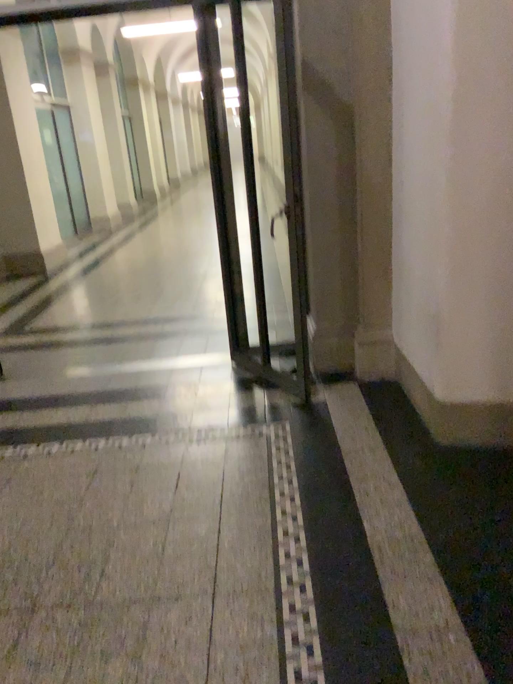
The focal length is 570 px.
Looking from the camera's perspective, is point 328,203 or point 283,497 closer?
point 283,497

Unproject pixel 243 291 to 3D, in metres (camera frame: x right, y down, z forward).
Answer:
(-0.08, -0.27, 3.53)

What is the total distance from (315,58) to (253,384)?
1.78 m

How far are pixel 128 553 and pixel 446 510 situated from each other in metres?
1.18

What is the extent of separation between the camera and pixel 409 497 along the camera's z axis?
2.22 m

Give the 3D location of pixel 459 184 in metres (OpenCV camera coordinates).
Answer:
(0.80, -0.59, 2.22)

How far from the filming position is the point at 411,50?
2.47 m

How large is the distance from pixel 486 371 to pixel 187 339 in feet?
7.40

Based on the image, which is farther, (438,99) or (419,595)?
(438,99)

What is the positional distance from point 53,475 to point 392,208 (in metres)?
2.14

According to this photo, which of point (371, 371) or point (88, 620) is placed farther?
point (371, 371)

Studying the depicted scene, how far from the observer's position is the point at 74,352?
4.09 metres

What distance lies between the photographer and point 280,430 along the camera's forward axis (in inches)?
111

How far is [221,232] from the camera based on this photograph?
12.0 feet

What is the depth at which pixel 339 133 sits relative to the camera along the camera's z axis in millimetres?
3023

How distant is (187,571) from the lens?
1939 mm

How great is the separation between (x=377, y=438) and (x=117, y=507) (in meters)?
1.19

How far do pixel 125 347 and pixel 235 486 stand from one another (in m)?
1.97

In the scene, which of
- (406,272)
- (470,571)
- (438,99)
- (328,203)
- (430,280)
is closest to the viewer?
(470,571)

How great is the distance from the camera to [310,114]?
10.00 feet

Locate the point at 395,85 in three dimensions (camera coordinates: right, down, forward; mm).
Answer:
(659, -1172, 2680)

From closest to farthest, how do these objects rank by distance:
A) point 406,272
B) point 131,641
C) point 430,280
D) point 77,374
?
point 131,641
point 430,280
point 406,272
point 77,374

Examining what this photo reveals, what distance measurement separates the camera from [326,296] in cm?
350
